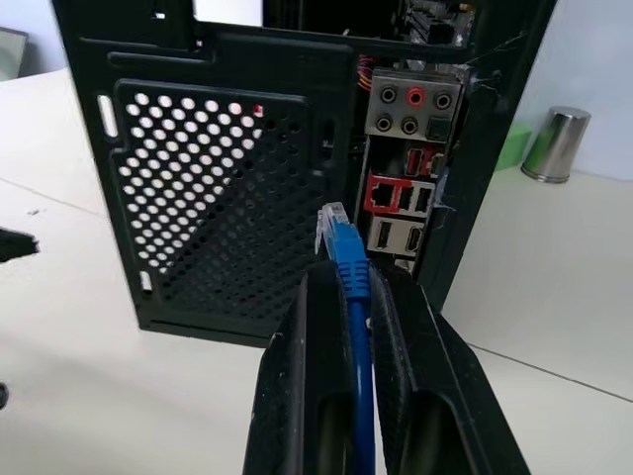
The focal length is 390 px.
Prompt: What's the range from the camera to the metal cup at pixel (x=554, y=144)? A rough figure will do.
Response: 476 millimeters

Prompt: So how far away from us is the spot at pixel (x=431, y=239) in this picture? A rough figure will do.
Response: 203 millimeters

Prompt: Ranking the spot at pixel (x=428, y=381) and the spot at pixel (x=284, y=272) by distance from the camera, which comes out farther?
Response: the spot at pixel (x=284, y=272)

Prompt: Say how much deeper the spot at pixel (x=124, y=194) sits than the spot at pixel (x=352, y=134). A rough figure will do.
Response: 28 millimeters

